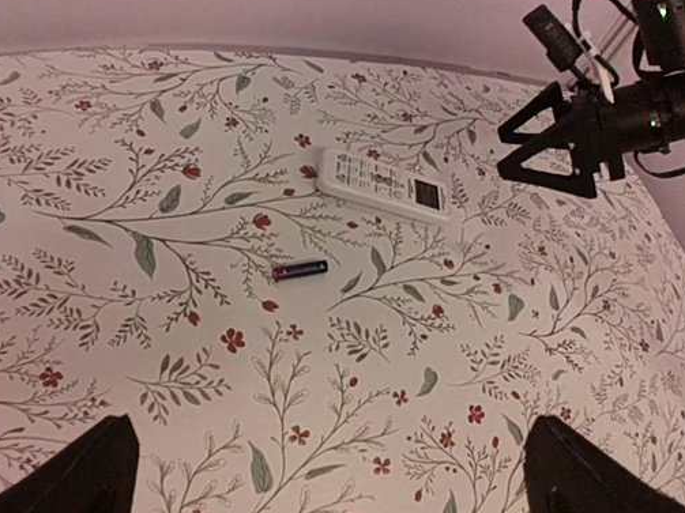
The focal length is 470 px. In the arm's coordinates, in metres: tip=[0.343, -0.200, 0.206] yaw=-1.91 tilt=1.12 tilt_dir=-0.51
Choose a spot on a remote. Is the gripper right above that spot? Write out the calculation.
Remote: pixel (384, 180)
Spot straight below the gripper: (218, 491)
Offset right in the image ≈ 0.116 m
Offset up in the image ≈ 0.266 m
Image right, in the arm's axes = (cos(yaw), sin(yaw)) = (cos(-1.91), sin(-1.91)) = (-0.333, -0.943)
Image up, in the arm's axes = (-sin(yaw), cos(yaw)) = (0.943, -0.333)
Move = offset right · image right + offset up · image up = 0.116 · (-0.333, -0.943) + 0.266 · (0.943, -0.333) = (0.212, -0.198) m
Target = tip + move = (0.343, -0.200) + (0.212, -0.198) = (0.555, -0.398) m
Distance to move = √(0.212² + (-0.198)²) = 0.290 m
Lined up (within 0.02 m)? 0.290 ≥ 0.02, so no
